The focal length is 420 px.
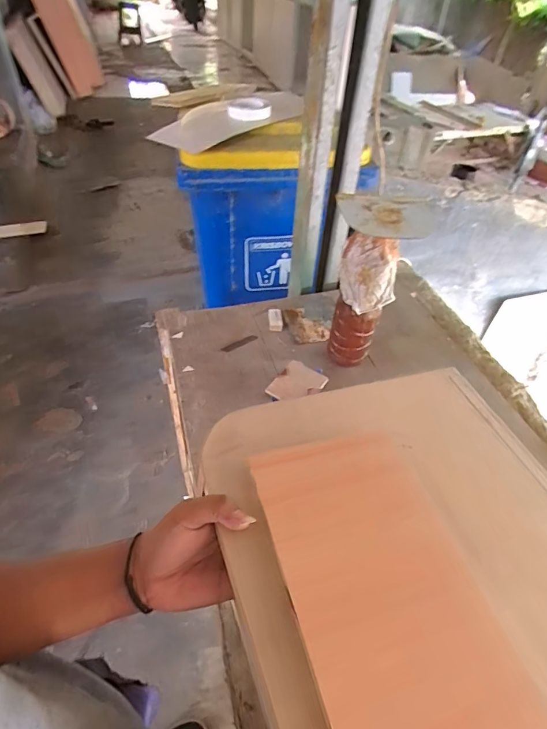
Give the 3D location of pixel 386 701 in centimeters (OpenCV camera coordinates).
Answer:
(7.2, 21.4, 26.7)

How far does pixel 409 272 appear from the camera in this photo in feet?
4.852

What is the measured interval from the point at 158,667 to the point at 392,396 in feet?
3.660

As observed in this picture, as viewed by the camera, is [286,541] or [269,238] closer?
[286,541]

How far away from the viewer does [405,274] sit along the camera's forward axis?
1472 mm

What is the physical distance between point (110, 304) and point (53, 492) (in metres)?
1.188

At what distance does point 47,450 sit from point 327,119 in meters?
1.529

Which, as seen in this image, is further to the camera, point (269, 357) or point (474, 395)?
point (269, 357)

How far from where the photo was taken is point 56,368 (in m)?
2.008

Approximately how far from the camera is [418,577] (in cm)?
33.0

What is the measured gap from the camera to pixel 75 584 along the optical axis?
1.098 feet

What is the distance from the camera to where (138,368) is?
6.294 ft

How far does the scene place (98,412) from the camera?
1769 millimetres

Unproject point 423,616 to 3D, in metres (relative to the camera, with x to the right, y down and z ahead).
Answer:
(0.110, 0.185, 0.309)

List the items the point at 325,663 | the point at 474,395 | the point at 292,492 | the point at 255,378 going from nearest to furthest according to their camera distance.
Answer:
the point at 325,663 < the point at 292,492 < the point at 474,395 < the point at 255,378

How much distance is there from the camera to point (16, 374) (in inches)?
78.45

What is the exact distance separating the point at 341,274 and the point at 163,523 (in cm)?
53.0

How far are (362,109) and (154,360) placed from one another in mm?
1425

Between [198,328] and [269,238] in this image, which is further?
[269,238]

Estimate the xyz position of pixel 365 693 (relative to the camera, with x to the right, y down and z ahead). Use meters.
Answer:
(0.059, 0.210, 0.268)

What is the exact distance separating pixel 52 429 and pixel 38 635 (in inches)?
62.98

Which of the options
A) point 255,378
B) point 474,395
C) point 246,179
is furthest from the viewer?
point 246,179

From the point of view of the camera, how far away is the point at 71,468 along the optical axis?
62.31 inches
